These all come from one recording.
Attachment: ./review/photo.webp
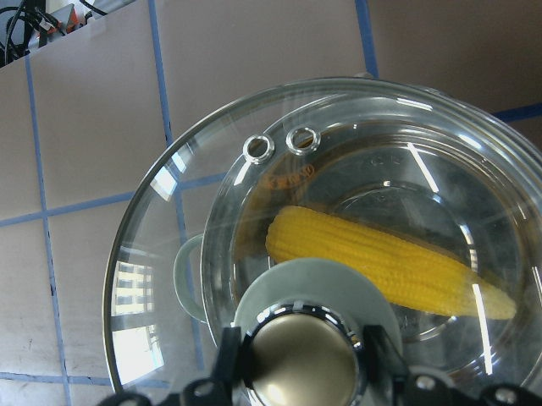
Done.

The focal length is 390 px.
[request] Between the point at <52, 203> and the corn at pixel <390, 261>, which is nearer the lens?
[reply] the corn at pixel <390, 261>
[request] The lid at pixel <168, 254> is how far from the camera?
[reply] ~0.243 metres
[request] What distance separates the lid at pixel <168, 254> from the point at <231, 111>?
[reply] ~0.099 metres
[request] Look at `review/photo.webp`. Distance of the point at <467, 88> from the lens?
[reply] ~0.334 metres
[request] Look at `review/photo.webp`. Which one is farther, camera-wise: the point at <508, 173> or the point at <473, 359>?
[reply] the point at <473, 359>
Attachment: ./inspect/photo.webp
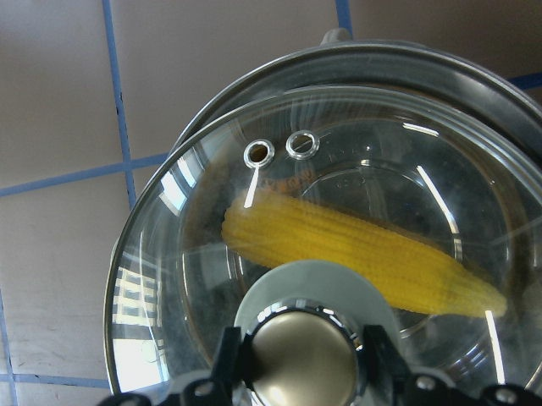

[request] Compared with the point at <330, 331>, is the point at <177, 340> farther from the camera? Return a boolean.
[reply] true
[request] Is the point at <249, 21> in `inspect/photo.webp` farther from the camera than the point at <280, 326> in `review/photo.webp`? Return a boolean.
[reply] true
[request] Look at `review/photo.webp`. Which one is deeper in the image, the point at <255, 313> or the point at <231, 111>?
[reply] the point at <231, 111>
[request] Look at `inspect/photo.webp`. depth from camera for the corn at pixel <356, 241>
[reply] ~0.235 metres
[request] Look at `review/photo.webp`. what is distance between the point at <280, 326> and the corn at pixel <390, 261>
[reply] ~0.120 metres
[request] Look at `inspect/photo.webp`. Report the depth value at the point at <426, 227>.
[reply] ~0.232 metres
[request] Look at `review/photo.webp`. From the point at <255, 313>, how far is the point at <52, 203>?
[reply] ~0.512 metres
